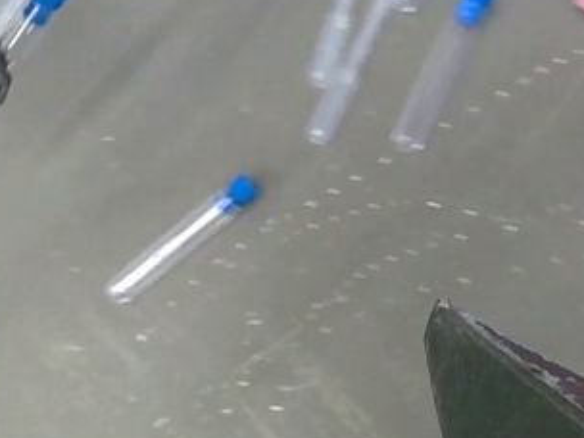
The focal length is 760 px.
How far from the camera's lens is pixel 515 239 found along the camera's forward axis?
1.058 ft

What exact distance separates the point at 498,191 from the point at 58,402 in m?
0.23

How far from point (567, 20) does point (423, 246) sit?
0.397ft

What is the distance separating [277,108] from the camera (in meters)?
0.38

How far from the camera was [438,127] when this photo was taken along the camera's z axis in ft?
1.14

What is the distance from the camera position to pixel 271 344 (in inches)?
13.27

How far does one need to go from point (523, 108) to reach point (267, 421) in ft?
0.58

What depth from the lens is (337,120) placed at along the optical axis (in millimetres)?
363

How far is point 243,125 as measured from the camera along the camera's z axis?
0.38 m

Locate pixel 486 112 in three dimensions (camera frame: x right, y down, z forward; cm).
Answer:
(8.6, -4.7, 34.4)

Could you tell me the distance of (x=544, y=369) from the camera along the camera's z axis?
0.11m

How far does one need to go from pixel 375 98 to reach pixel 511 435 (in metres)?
0.26

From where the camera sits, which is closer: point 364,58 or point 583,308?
point 583,308

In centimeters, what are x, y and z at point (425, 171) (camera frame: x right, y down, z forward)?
(5.9, -2.1, 34.3)

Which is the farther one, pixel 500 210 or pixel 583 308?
pixel 500 210

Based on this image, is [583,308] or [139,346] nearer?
[583,308]

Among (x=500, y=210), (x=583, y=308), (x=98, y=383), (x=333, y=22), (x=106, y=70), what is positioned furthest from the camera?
(x=106, y=70)

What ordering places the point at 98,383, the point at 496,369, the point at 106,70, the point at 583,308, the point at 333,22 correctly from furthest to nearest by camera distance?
the point at 106,70 → the point at 333,22 → the point at 98,383 → the point at 583,308 → the point at 496,369

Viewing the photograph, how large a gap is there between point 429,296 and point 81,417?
0.17m

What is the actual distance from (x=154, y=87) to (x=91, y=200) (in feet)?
0.23

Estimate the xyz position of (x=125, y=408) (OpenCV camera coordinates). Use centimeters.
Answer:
(-7.8, 8.9, 34.7)

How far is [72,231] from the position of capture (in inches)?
15.23

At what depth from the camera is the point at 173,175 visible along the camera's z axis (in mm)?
380
